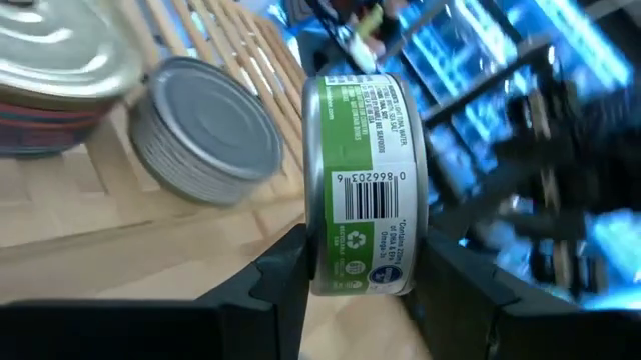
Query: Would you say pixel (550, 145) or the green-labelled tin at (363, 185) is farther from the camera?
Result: Pixel (550, 145) is the more distant one.
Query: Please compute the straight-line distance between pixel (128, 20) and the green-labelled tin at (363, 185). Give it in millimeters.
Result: Straight line: 226 millimeters.
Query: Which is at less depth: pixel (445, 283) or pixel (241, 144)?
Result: Pixel (445, 283), by the look of it.
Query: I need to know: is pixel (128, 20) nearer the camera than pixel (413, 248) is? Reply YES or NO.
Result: NO
